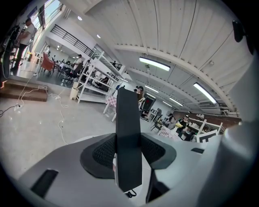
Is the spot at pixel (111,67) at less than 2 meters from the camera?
no
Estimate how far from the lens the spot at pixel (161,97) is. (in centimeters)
~488.0 centimeters
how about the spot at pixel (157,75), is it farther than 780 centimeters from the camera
no
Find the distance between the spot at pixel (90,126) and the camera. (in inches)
~52.1 inches
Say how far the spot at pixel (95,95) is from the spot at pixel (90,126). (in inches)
~88.2 inches
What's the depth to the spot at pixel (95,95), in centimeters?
~312.1 centimeters
